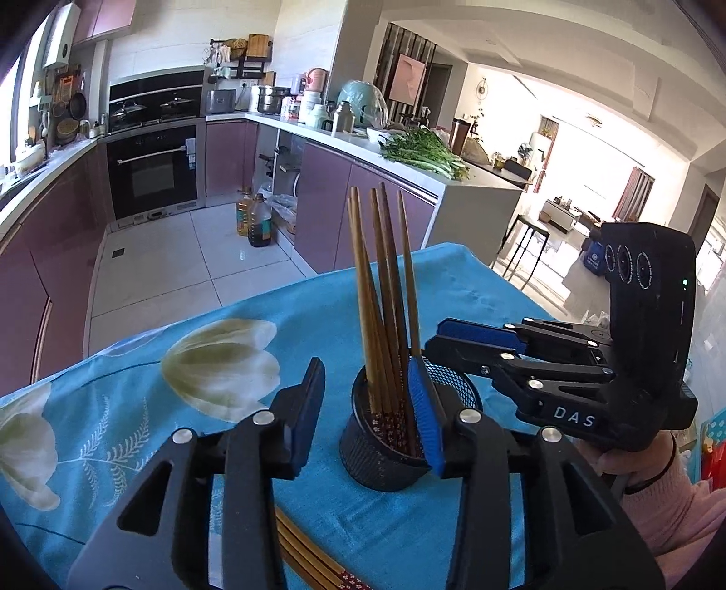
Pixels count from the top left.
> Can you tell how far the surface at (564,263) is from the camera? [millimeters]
~3096 mm
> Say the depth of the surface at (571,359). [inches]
~5.7 in
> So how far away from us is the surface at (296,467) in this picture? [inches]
~2.7 in
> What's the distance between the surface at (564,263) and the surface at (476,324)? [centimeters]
~396.3 cm
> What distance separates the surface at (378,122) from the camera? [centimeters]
~146.1 cm
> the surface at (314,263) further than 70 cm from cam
Yes
